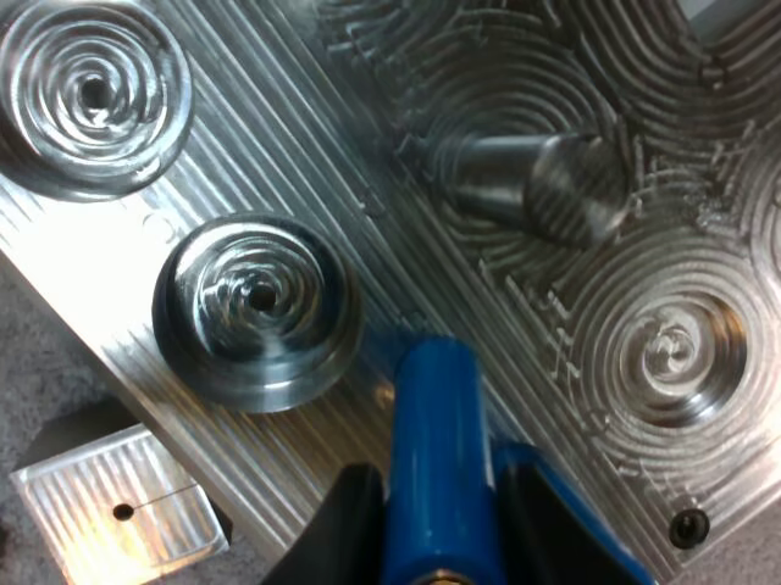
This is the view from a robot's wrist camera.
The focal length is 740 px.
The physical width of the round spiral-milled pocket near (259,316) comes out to 40 millimetres.
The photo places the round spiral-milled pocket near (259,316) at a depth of 152 millimetres.
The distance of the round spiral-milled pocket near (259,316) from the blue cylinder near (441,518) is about 70 millimetres.
